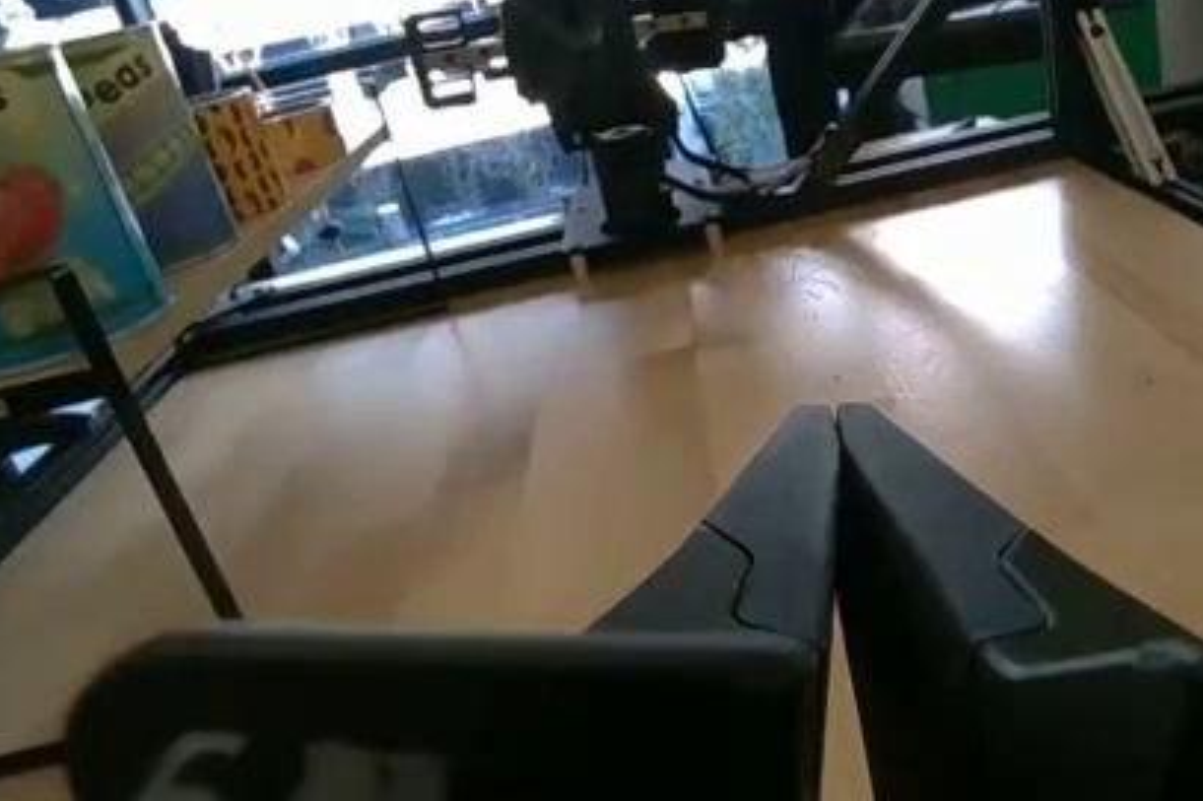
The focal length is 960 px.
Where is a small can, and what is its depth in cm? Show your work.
Pixel: (229, 116)
Edges: (222, 100), (262, 217)
Span in the image = √((262 - 222)² + (217 - 100)²) = 124 px
Real span ≈ 6.0 cm
Distance = focal length · real span / span in the image = 960 · 6.0 / 124 = 46.5 cm
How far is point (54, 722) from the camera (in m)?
0.378
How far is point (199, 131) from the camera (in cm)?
45.3
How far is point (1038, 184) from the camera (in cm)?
72.8
